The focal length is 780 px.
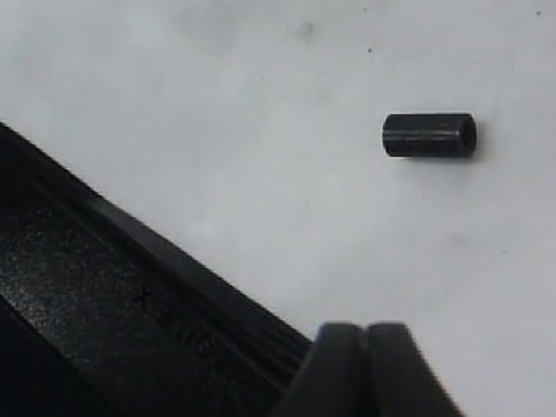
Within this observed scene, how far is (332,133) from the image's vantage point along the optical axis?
33.4 cm

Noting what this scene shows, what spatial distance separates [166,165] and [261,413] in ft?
0.423

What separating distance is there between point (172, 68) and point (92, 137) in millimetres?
60

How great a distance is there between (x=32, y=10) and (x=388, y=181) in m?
0.250

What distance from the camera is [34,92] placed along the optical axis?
447mm

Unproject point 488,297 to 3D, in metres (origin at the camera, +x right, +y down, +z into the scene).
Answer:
(0.079, 0.034, 0.288)

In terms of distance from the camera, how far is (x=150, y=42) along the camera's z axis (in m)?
0.400

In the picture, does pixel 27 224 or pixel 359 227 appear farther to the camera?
pixel 27 224

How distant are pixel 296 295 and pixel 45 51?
21.3 centimetres

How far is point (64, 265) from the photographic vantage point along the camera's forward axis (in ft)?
1.333

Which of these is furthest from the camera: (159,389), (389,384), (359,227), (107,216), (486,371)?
(107,216)

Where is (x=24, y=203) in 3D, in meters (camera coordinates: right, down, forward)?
(-0.132, -0.003, 0.431)

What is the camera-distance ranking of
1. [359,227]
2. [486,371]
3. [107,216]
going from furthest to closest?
[107,216] > [359,227] > [486,371]

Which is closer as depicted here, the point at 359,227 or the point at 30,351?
the point at 359,227

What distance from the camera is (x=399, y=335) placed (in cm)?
11.0

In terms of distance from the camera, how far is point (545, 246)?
27.7cm

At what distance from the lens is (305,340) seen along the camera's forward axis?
33.4 centimetres

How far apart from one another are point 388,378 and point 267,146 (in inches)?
10.31

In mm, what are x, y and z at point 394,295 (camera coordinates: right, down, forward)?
(47, 35, 311)

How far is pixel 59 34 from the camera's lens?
439 mm

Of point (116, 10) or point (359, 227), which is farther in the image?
point (116, 10)

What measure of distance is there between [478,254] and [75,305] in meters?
0.206

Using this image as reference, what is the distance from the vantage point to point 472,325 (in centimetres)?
29.1
